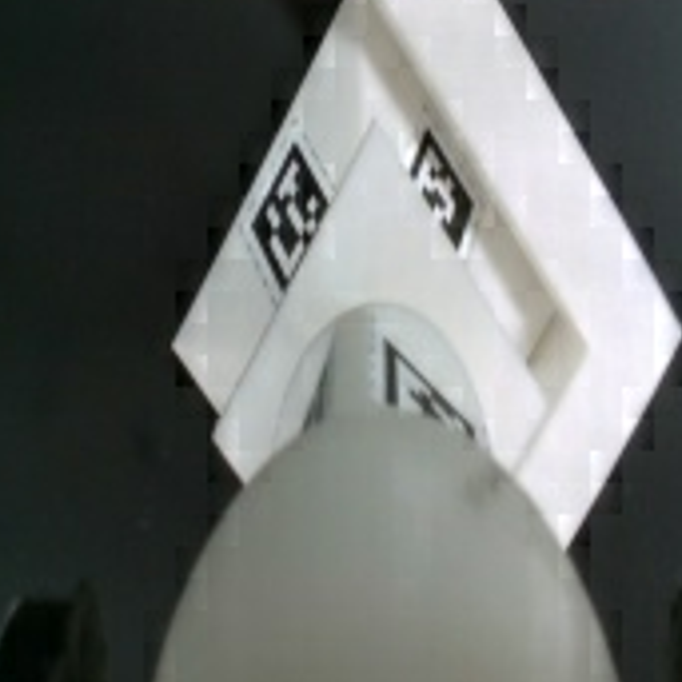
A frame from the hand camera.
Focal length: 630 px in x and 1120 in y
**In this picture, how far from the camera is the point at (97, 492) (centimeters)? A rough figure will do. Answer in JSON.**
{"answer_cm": 21}

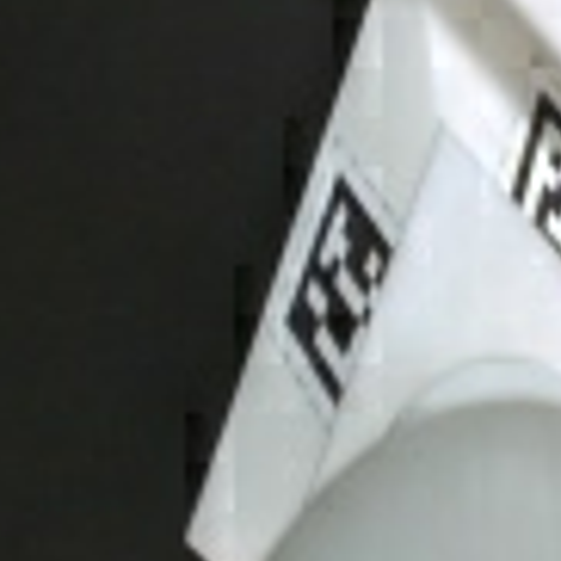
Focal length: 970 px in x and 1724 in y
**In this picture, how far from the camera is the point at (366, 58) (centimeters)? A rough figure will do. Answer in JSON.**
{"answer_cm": 19}

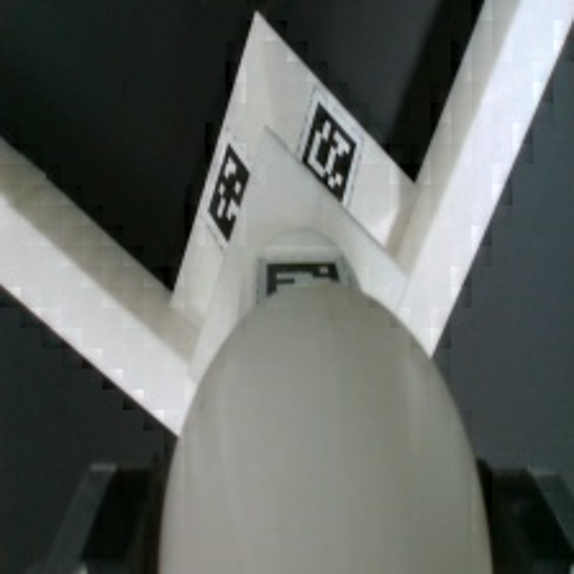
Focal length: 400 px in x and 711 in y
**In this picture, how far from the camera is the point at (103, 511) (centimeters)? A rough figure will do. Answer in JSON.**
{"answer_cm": 7}

